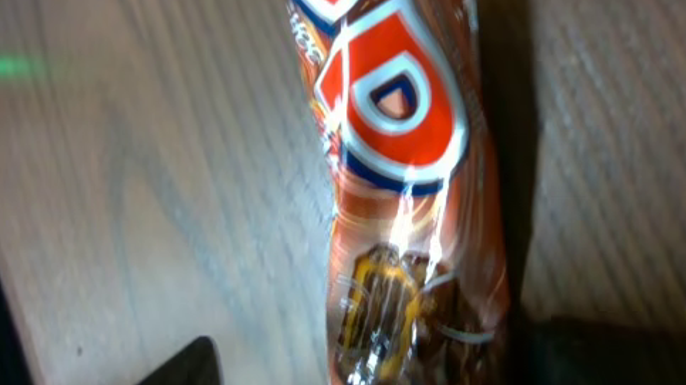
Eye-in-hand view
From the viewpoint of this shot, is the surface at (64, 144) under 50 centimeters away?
yes
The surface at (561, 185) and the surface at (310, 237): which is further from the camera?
the surface at (310, 237)
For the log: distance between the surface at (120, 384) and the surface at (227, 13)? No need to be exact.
approximately 17 centimeters
